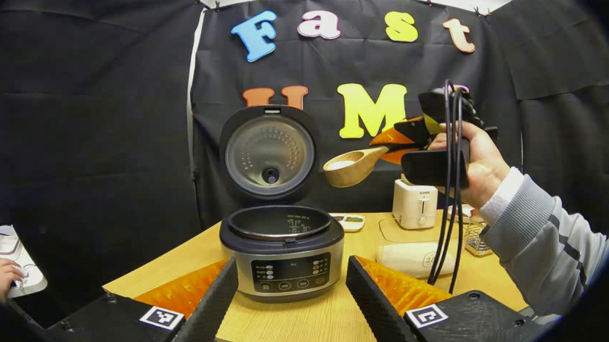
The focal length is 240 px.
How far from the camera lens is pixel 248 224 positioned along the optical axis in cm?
46.2

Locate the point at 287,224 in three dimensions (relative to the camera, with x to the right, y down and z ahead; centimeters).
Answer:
(-4.0, 14.2, 52.0)

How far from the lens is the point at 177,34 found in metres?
0.840

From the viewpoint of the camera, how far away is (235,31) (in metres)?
1.001

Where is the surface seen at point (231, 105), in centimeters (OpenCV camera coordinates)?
(-34.9, -35.7, 103.7)

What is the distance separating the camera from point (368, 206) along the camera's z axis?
1015mm

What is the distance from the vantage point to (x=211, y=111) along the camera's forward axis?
1032 millimetres

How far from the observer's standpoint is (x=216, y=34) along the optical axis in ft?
3.276

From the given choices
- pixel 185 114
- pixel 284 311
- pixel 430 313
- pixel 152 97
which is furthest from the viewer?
pixel 185 114

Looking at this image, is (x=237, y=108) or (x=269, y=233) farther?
(x=237, y=108)

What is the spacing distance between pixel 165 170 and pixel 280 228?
0.724 m

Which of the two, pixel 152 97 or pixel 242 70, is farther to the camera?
pixel 242 70

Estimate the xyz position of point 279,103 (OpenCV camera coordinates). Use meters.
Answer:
(-0.117, -0.352, 1.028)

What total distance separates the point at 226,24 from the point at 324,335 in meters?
1.481

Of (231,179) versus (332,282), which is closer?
(332,282)

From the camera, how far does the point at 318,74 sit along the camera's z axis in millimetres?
999

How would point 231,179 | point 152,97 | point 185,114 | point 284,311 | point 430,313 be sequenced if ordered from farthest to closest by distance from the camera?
point 185,114
point 152,97
point 231,179
point 284,311
point 430,313

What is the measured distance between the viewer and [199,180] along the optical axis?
108.8 centimetres

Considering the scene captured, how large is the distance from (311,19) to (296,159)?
0.974 metres

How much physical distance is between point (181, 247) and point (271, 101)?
2.639ft

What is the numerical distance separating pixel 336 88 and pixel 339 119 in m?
0.169

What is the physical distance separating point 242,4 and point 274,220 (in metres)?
1.331

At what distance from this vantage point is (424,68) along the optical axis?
0.932 metres
